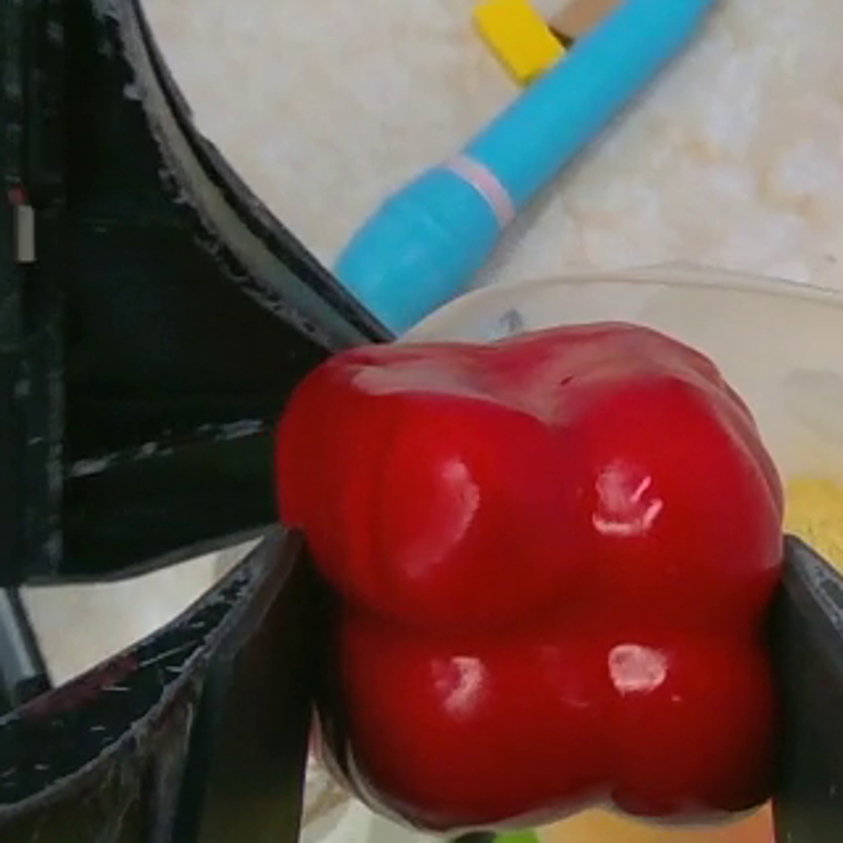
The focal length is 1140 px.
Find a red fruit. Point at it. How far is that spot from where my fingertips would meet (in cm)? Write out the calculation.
Where the fingertips would meet: at (549, 561), depth ≈ 14.9 cm
Red fruit: at (528, 486), depth ≈ 11.8 cm
Forward = object depth - fingertip depth = 11.8 - 14.9 = -3.1 cm
Right of the fingertips ≈ -0.1 cm
Down from the fingertips ≈ -1.2 cm
Straight-line distance = √(forward² + right² + down²) = √((-3.1)² + (-0.1)² + (-1.2)²) = 3.3 cm
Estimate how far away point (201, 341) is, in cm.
17.5
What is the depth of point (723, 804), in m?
0.12
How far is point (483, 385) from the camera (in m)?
0.13
